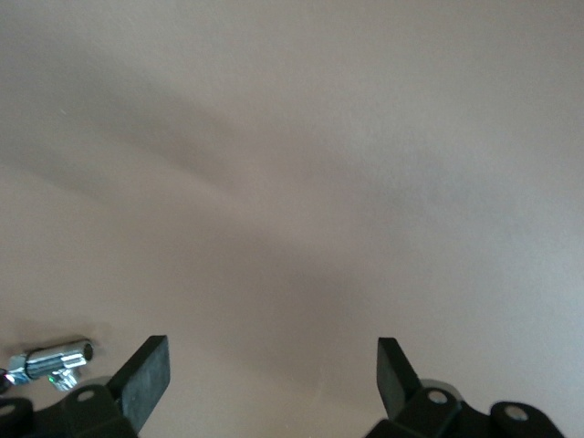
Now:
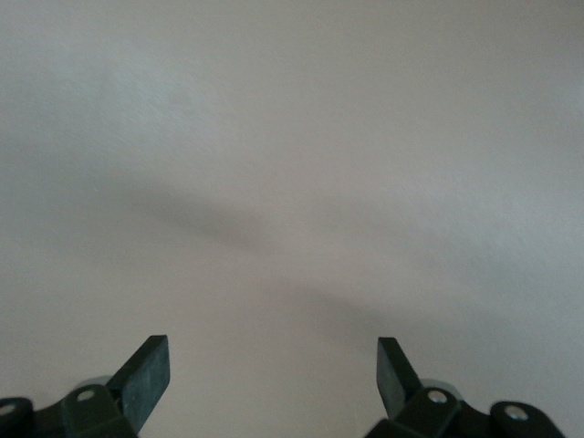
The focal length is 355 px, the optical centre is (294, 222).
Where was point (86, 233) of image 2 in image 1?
[49, 165]
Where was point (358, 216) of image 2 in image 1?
[371, 195]
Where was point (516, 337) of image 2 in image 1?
[476, 318]
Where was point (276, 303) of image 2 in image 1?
[268, 269]
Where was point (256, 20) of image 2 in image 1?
out of view
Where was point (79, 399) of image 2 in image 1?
on the gripper
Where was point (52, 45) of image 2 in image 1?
out of view
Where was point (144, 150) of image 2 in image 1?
[137, 74]
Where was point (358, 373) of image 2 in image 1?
[333, 337]
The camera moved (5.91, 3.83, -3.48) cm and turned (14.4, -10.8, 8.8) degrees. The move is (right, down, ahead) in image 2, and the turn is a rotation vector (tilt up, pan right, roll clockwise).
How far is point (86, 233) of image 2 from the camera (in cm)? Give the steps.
Match in image 1: (49, 165)
Lens distortion: small
Without the rotation = (49, 165) rotated by (-14.4, 10.8, -8.8) degrees = (138, 286)
Disparity in y = 286 − 233 = 53 px
Pixels from centre = 286 − 222 = 64 px
Depth = (focal length × move down − pixels from centre × move ahead) ÷ disparity = (355 × 3.83 − 64 × (-3.48)) ÷ 53 = (1359.65 − (-222.72)) ÷ 53 = 1582.37 ÷ 53 = 29.9 cm
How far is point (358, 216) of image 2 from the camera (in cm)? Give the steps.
Match in image 1: (371, 195)
Lens distortion: small
Without the rotation = (371, 195) rotated by (-14.4, 10.8, -8.8) degrees = (448, 268)
Disparity in x = 448 − 358 = 90 px
Pixels from centre = 448 − 294 = 154 px
Depth = (focal length × move right − pixels from centre × move ahead) ÷ disparity = (355 × 5.91 − 154 × (-3.48)) ÷ 90 = (2098.05 − (-535.92)) ÷ 90 = 2633.97 ÷ 90 = 29.3 cm
